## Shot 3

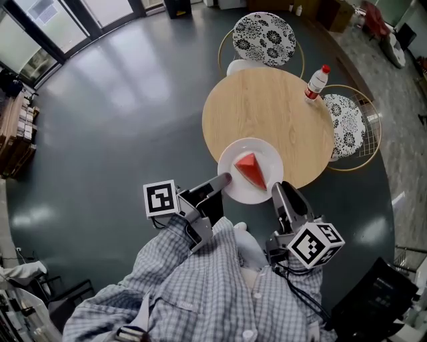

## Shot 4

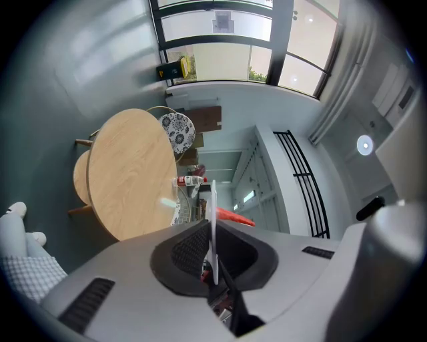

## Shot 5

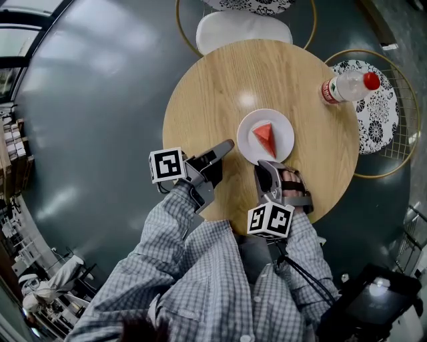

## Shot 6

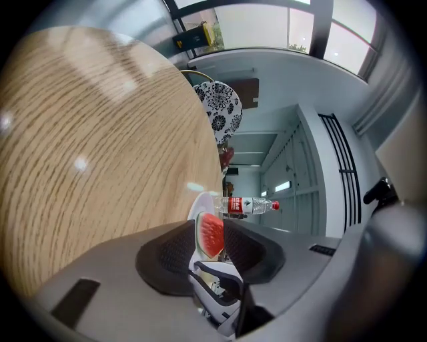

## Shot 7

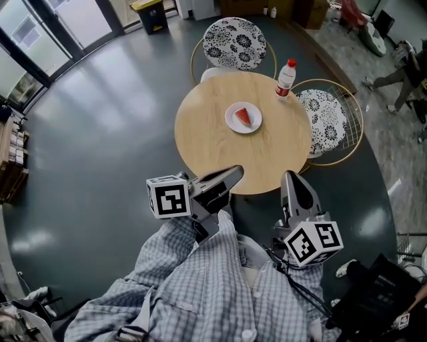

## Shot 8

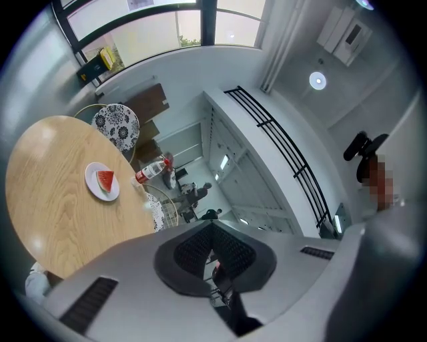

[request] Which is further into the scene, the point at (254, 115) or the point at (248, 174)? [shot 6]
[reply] The point at (248, 174).
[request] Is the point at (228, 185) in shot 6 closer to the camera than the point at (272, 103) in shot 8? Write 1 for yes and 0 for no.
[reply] 0
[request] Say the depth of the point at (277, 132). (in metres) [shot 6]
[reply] ~2.65 m.
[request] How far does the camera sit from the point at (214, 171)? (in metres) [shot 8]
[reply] ~5.30 m.
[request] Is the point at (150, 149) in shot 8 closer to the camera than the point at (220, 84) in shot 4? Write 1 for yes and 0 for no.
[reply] 0
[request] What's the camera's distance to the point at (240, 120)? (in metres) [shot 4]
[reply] ~2.52 m.
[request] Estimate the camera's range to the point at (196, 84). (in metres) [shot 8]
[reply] ~2.04 m.
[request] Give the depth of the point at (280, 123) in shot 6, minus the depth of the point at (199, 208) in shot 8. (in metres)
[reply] -2.30 m.
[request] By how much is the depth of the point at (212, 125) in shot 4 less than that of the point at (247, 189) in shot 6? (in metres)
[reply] 1.79 m.
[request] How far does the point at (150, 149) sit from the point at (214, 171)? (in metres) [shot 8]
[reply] ~3.35 m.
